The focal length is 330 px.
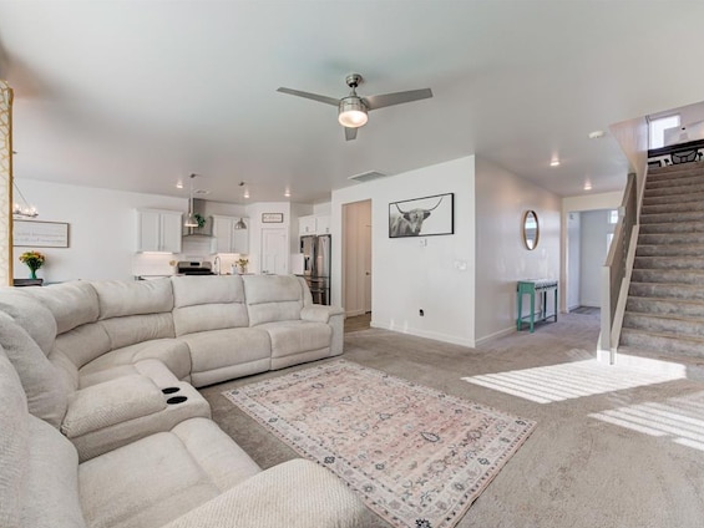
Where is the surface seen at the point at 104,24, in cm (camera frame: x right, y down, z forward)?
(-151, -146, 193)

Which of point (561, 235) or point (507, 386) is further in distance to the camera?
point (561, 235)

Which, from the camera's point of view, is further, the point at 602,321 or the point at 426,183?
the point at 426,183

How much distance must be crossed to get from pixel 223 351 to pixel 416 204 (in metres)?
3.53

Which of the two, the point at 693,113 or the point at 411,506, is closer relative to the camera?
the point at 411,506

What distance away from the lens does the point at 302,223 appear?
7.61 m

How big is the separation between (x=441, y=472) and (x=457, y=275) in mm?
3153

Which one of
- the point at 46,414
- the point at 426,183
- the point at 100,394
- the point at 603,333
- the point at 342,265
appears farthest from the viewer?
the point at 342,265

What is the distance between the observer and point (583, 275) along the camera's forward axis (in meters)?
8.47

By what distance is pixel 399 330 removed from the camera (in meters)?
5.37

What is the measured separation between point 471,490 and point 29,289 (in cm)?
280

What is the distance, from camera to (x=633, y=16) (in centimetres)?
198

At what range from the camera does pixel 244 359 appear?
3132 millimetres

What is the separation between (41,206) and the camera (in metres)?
5.53

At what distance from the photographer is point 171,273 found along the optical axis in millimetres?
6906

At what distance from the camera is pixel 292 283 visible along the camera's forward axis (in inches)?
165

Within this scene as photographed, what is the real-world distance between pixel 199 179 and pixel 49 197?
2.73 meters

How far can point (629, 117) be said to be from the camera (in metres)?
3.38

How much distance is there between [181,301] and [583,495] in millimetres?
3390

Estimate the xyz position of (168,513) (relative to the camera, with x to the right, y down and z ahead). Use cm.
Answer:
(-55, 75, 95)

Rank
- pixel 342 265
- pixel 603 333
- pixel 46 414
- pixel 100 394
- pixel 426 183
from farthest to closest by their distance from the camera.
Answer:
pixel 342 265
pixel 426 183
pixel 603 333
pixel 100 394
pixel 46 414

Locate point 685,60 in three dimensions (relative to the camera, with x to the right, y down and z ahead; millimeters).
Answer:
(2352, -1440, 2430)

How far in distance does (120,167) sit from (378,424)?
16.9ft
